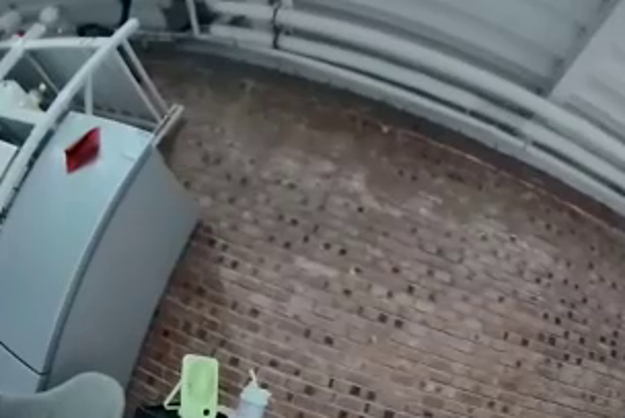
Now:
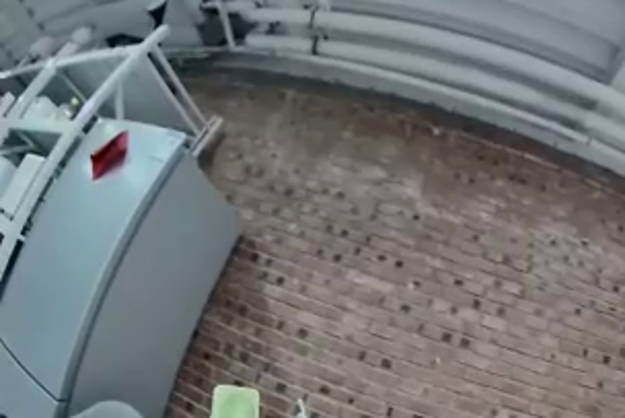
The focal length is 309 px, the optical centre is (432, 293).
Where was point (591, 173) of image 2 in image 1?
[525, 175]
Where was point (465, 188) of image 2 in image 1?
[407, 184]
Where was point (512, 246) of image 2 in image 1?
[447, 239]
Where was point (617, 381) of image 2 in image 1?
[534, 362]
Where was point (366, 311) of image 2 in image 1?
[312, 294]
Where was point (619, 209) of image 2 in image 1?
[549, 208]
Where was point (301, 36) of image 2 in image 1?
[263, 29]
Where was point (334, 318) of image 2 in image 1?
[282, 299]
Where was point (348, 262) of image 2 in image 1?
[297, 249]
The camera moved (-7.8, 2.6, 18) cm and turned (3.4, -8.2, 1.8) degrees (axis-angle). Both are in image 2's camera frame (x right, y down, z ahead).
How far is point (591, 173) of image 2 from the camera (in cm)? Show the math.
Same point in image 1: (525, 175)
Lens distortion: too large to triangulate
Depth ≈ 158.3 cm
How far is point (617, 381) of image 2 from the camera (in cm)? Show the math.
Same point in image 1: (534, 362)
Lens distortion: too large to triangulate
Depth ≈ 126.9 cm
